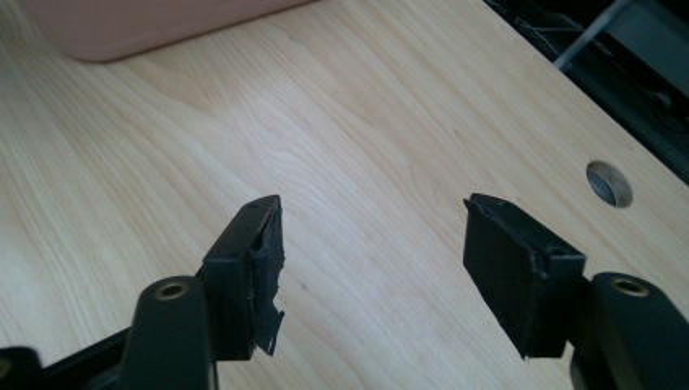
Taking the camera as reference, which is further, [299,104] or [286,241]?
[299,104]

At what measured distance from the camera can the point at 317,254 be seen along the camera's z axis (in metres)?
0.221

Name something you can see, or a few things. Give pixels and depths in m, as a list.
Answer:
- bin (147, 28): 0.241 m

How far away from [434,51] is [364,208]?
0.643 ft

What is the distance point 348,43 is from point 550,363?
293 millimetres

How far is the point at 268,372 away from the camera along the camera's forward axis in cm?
18.5

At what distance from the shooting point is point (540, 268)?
69 millimetres

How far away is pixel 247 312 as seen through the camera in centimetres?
7.2

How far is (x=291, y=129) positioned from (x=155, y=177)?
9.6 cm

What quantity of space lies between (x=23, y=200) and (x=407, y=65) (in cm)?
29.5

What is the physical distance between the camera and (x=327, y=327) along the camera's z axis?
203 millimetres

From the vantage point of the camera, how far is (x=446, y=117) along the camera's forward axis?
1.007ft

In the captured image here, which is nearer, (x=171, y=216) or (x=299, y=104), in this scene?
(x=171, y=216)

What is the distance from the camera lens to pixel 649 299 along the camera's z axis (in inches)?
2.42

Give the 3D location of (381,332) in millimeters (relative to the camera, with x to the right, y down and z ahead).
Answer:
(22, 82, 210)

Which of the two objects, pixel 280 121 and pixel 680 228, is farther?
pixel 680 228

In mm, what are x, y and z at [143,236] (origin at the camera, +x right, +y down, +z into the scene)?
(-113, 24, 199)

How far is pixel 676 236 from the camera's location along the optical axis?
313 mm
